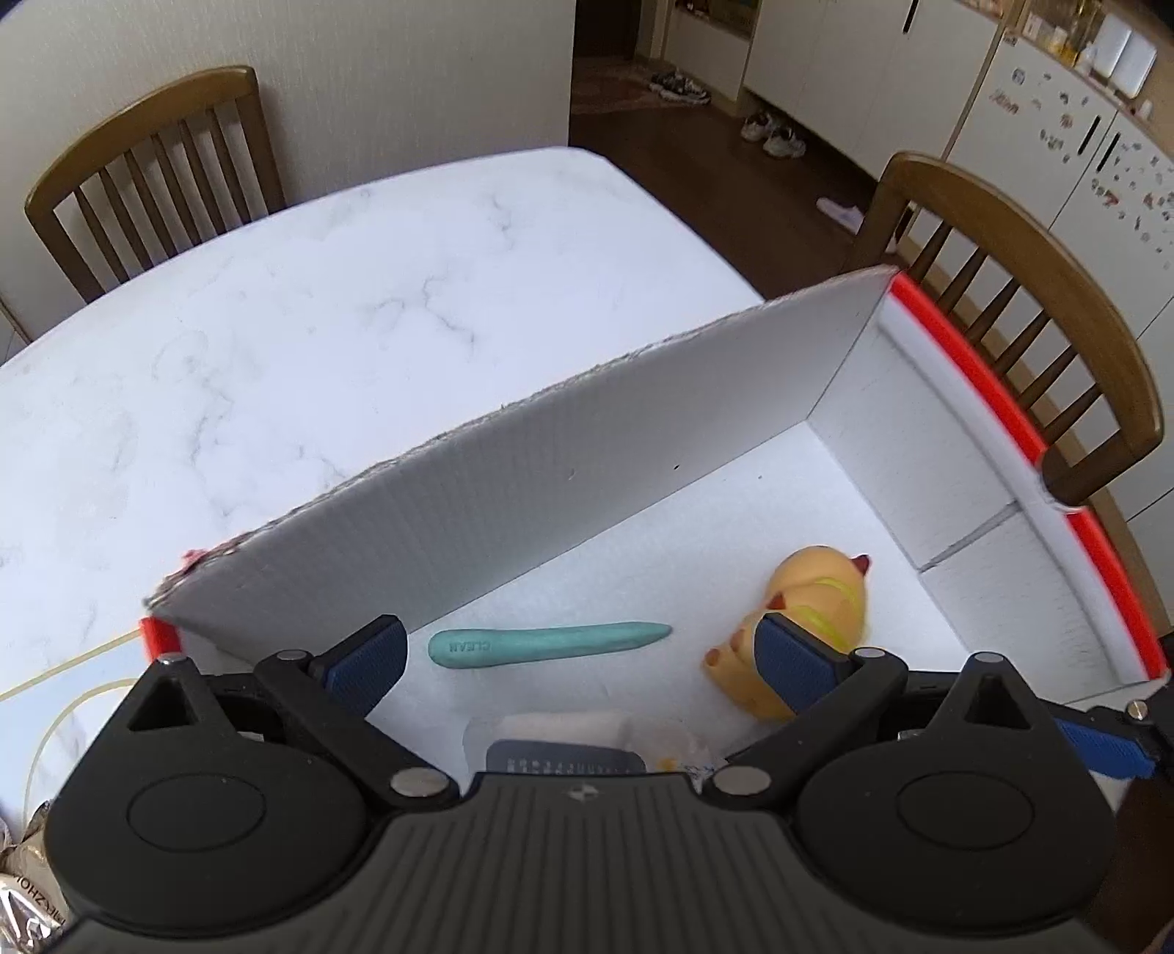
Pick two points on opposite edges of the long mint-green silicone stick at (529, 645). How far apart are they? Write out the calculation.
Real size ≈ 8.9 cm
Opposite edges: (428, 650), (657, 640)
Size in pixels = sqrt((657 - 428)^2 + (650 - 640)^2) = 229 px
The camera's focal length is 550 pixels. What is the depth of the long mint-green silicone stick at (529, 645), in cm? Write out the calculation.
Depth = focal length * real size / size in pixels = 550 * 8.9 / 229 = 21.4 cm
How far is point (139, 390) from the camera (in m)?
0.258
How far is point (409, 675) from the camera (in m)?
0.199
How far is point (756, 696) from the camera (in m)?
0.180
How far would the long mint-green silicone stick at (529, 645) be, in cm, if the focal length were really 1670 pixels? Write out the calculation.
Depth = focal length * real size / size in pixels = 1670 * 8.9 / 229 = 64.9 cm
